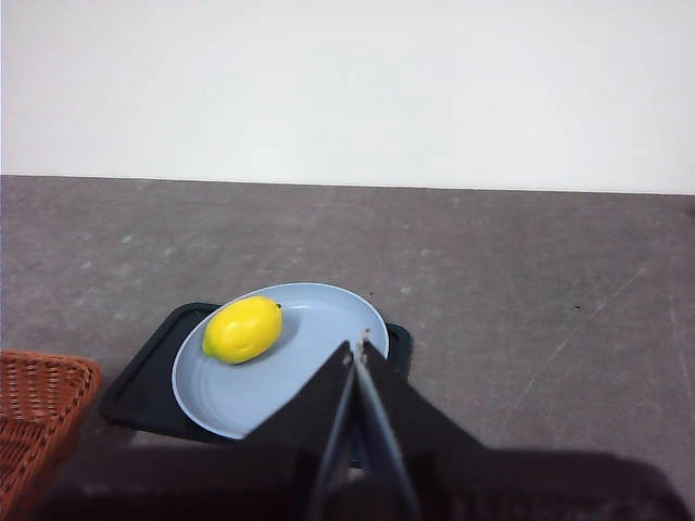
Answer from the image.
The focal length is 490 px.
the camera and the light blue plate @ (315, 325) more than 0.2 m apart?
yes
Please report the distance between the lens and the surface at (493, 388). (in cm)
roughly 44.7 cm
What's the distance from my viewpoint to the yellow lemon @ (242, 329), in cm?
roughly 44.9 cm
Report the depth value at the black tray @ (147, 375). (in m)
roughly 0.475 m
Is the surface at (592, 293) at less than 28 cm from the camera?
no
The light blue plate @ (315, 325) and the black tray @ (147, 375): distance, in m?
roughly 0.169 m
